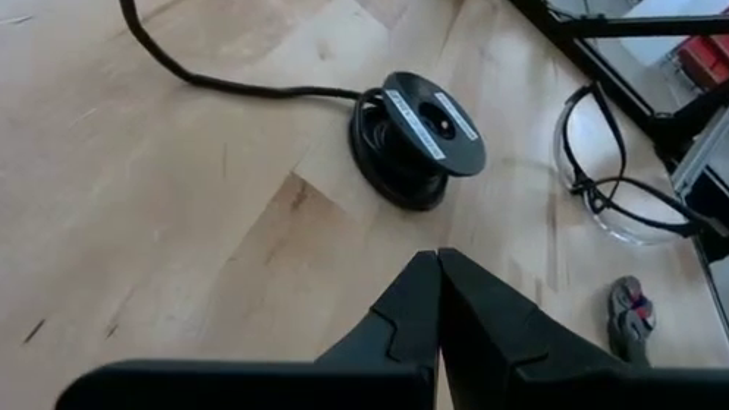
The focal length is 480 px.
Input: How far does the reel @ (418,133) lie from the point of view of this shot? A rough figure will do. Tell me briefly.
Output: Seen from the camera, the reel @ (418,133) lies at a depth of 9 inches.
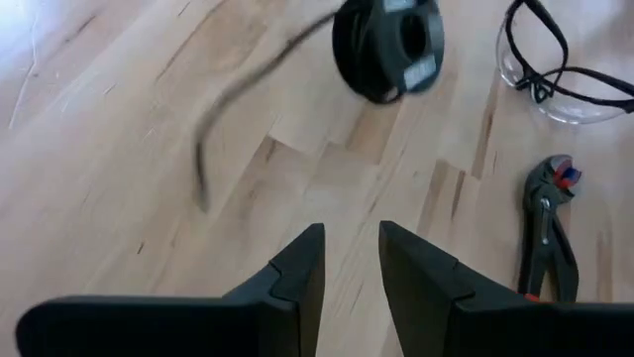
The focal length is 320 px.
Input: How far does the reel @ (388,45) lie from the point of view of this shot? A rough figure will do. Tell me briefly.
Output: Seen from the camera, the reel @ (388,45) lies at a depth of 8 inches.
